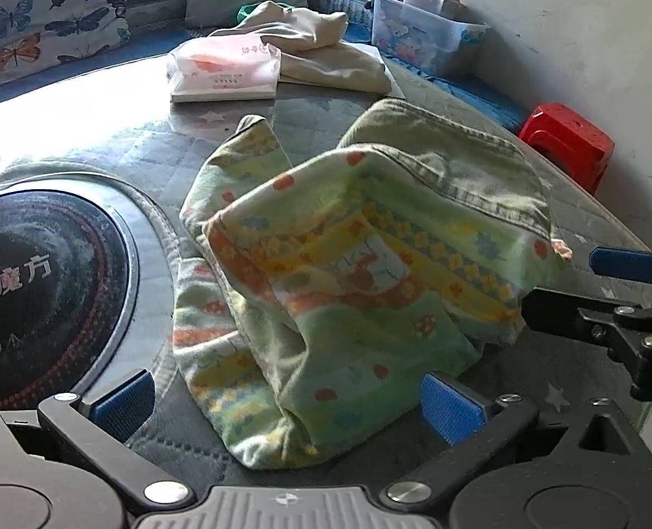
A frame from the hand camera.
Who's closer to the camera, the spot at pixel <300, 355> or the spot at pixel <363, 37>?
Answer: the spot at pixel <300, 355>
Is it the case that the spot at pixel <421, 95> is closer to the camera than the spot at pixel <481, 186>? True or false?
Answer: false
Looking at this photo, what's the depth of the spot at pixel <425, 316>?
Answer: 18.6 cm
Tell me the distance from the viewpoint to the spot at pixel <463, 268>.
Answer: 18.8 cm
So how far away from us is the spot at pixel <104, 307> in this picture?
Answer: 23.1 cm
If you stretched a string from the spot at pixel <300, 355> straight to the spot at pixel <363, 37>, how long would it be?
Answer: 178.4 cm
